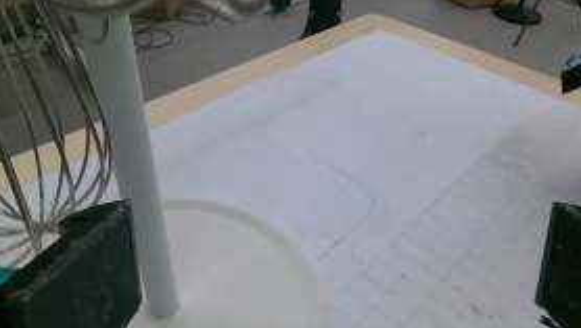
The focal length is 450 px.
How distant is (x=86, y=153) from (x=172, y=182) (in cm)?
8.2

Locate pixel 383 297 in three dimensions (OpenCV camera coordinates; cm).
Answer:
(6.7, 9.6, 31.8)

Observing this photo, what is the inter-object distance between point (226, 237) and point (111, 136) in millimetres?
158

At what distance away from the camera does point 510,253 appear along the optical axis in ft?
1.19

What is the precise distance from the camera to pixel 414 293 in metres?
0.32

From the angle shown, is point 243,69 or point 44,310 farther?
point 243,69

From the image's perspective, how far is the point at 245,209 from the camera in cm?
36.4

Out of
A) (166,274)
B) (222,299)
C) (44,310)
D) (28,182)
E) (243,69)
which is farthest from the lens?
(243,69)

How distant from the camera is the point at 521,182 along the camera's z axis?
17.28 inches

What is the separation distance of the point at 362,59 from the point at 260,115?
207 millimetres

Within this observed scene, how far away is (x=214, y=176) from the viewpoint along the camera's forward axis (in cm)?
41.1

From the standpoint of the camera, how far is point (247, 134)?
46.7 centimetres

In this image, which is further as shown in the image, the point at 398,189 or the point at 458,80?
the point at 458,80

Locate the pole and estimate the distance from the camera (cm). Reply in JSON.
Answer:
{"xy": [136, 168], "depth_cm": 20.9}

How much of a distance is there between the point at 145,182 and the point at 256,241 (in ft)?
0.45

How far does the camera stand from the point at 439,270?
13.48 inches

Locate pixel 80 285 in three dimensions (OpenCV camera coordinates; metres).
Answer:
(-0.033, 0.019, 0.071)

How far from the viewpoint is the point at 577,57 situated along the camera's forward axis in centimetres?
40.7
